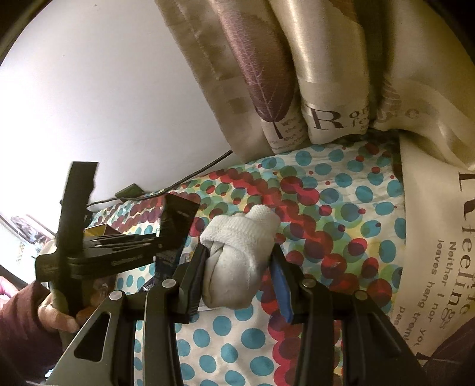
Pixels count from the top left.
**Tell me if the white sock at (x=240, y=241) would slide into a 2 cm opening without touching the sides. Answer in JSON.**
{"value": false}

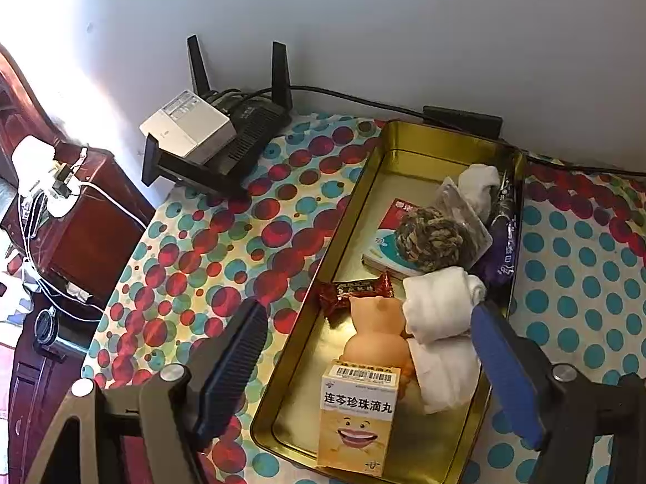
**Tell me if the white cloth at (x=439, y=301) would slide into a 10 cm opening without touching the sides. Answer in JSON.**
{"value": true}

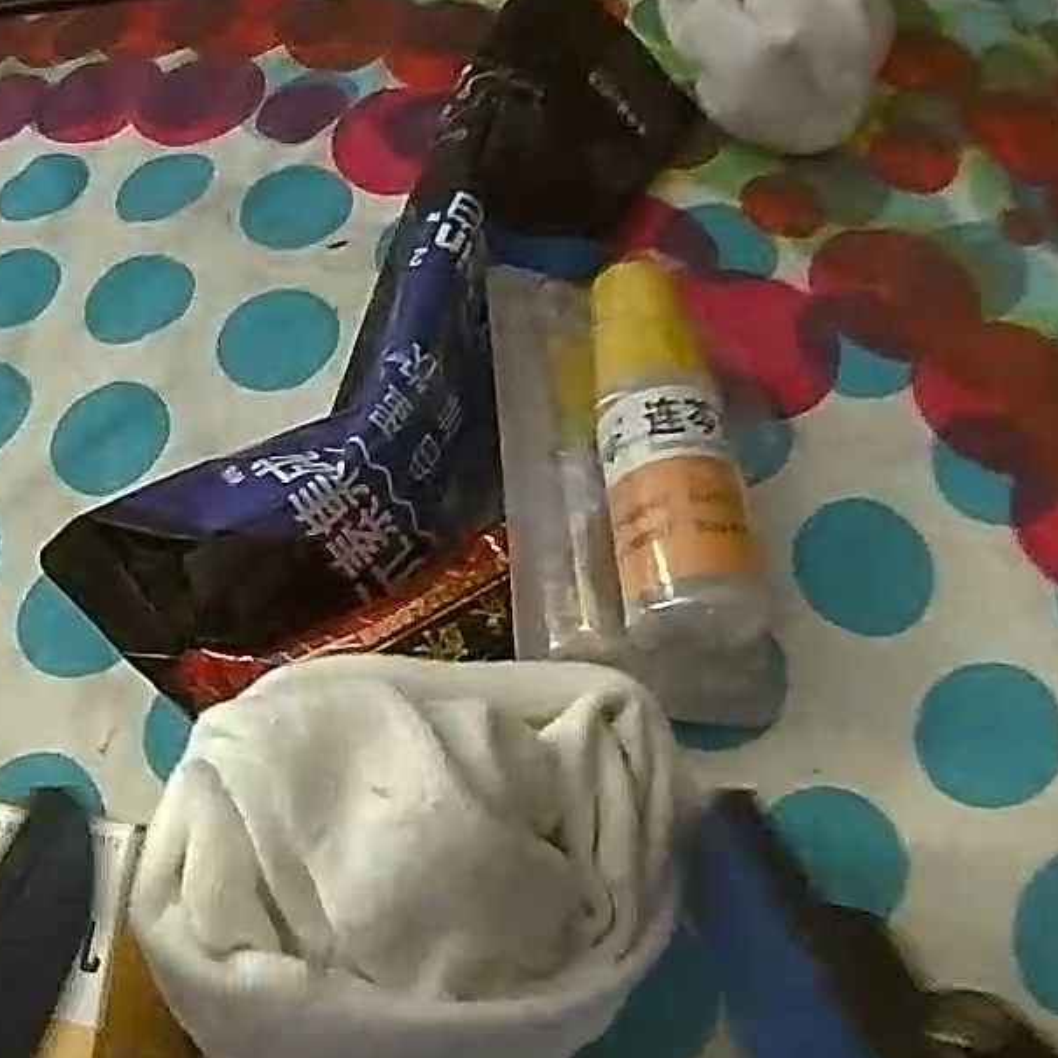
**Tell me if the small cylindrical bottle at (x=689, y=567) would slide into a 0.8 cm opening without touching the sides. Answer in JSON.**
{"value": false}

